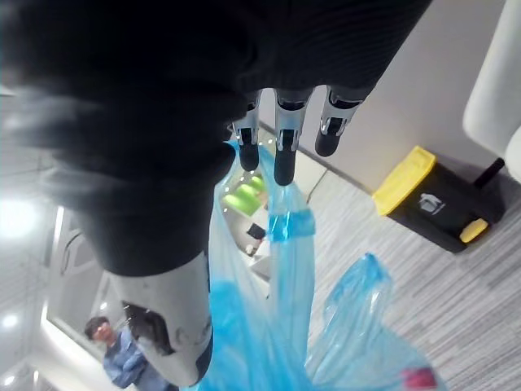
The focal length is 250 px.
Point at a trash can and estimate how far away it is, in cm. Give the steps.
Pixel: (422, 195)
Opposite edges: (417, 232), (458, 177)
Size in pixels = √((458 − 417)² + (232 − 177)²) = 69 px
Actual size ≈ 30.1 cm
Distance = focal length × actual size ÷ size in pixels = 250 × 30.1 ÷ 69 = 109.1 cm
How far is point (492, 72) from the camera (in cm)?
71.0
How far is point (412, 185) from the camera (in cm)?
111.8
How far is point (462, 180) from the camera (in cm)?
109.0
